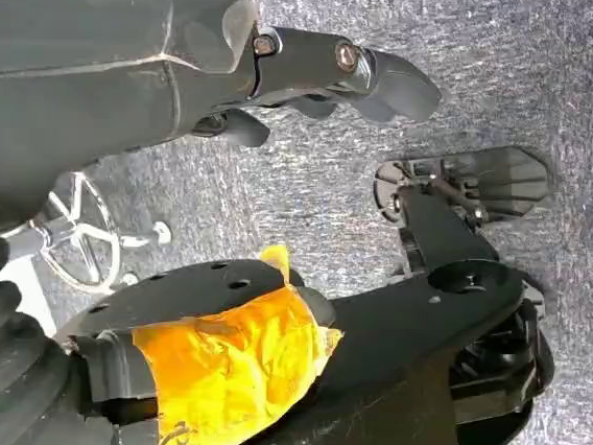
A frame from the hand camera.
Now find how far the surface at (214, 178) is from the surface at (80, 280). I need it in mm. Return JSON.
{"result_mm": 512}

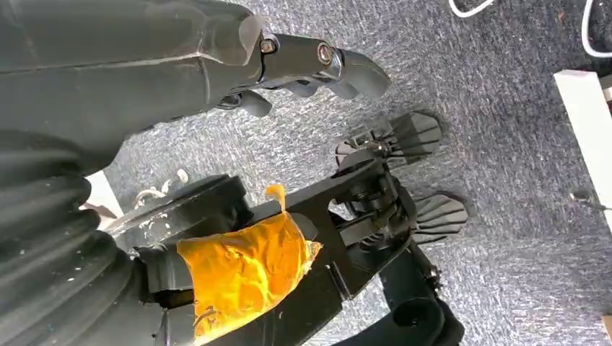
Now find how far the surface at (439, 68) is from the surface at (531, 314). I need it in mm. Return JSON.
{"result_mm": 487}

